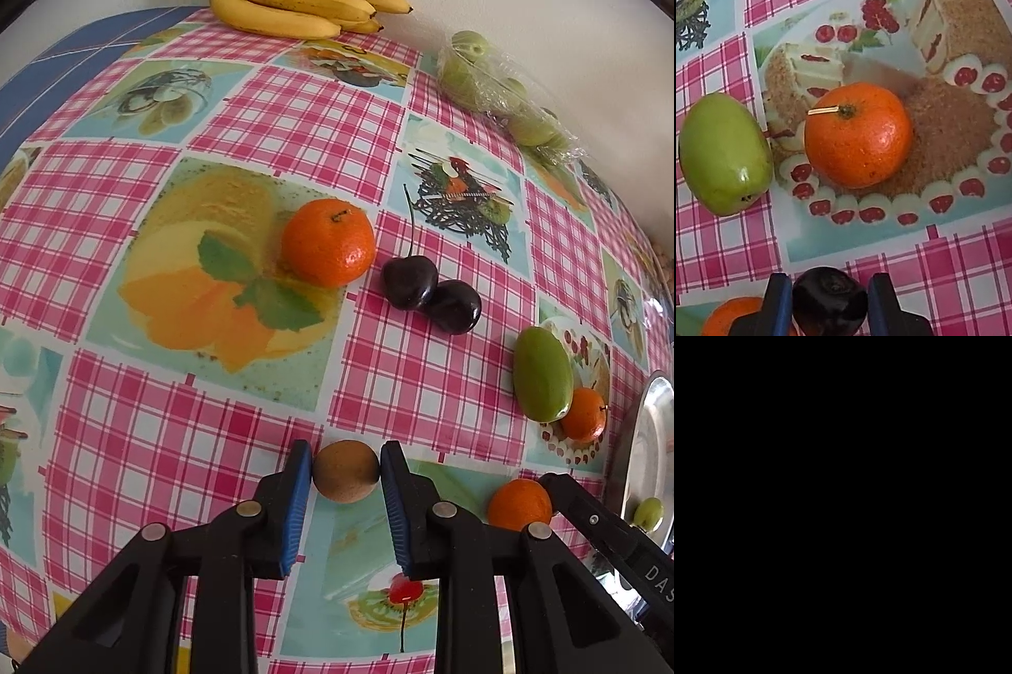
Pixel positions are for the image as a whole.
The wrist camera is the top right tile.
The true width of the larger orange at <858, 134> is four centimetres.
